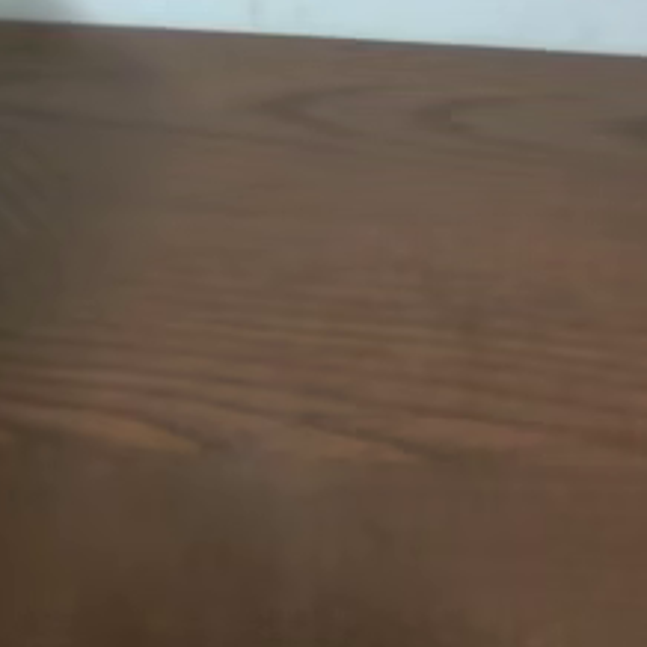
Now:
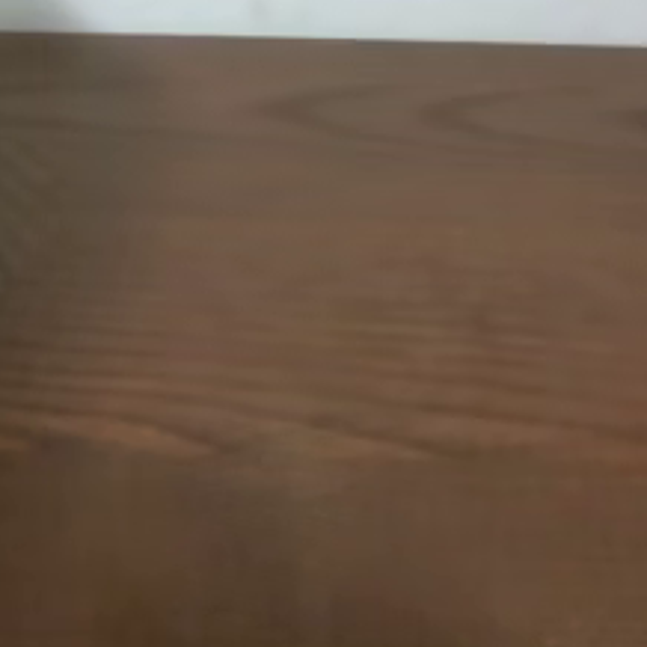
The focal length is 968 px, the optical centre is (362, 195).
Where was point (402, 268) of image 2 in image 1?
[391, 269]
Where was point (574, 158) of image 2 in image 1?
[565, 164]
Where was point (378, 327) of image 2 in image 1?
[366, 327]
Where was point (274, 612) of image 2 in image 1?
[255, 610]
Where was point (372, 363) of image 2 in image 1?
[359, 363]
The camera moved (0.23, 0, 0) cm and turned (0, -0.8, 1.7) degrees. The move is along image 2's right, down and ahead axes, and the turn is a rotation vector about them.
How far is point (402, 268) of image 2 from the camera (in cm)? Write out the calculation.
In image 1: (391, 269)
Lens distortion: small
Corrected for the turn = (391, 269) rotated by (0, 0.8, -1.7) degrees = (407, 268)
Disparity in x = 407 - 402 = 5 px, too small to triangulate
Estimated depth ~ 41.1 cm
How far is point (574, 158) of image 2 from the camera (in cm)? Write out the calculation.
In image 1: (565, 164)
Lens distortion: small
Corrected for the turn = (565, 164) rotated by (0, 0.8, -1.7) degrees = (578, 158)
Disparity in x = 578 - 574 = 4 px, too small to triangulate
Estimated depth ~ 49.1 cm
